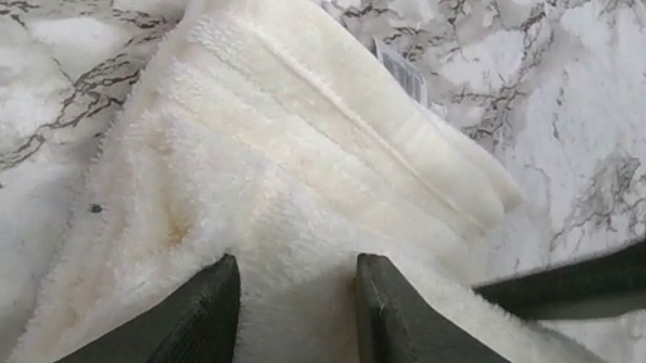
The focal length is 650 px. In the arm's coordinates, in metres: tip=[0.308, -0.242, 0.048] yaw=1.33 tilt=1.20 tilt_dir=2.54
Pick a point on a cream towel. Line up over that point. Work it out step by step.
Cream towel: at (279, 164)
Going straight down, the gripper lands at: (291, 268)
Gap right in the image ~ 0.001 m
Gap up in the image ~ 0.026 m
Image right, in the arm's axes = (cos(yaw), sin(yaw)) = (cos(1.33), sin(1.33)) = (0.238, 0.971)
Image up, in the arm's axes = (-sin(yaw), cos(yaw)) = (-0.971, 0.238)
Move = gap right * image right + gap up * image up = 0.001 * (0.238, 0.971) + 0.026 * (-0.971, 0.238) = (-0.025, 0.007) m
Target = tip + move = (0.308, -0.242) + (-0.025, 0.007) = (0.283, -0.235) m
Length of the move = sqrt((-0.025)**2 + 0.007**2) = 0.026 m
Lined up to begin with (within 0.02 m)? 0.026 >= 0.02, so no
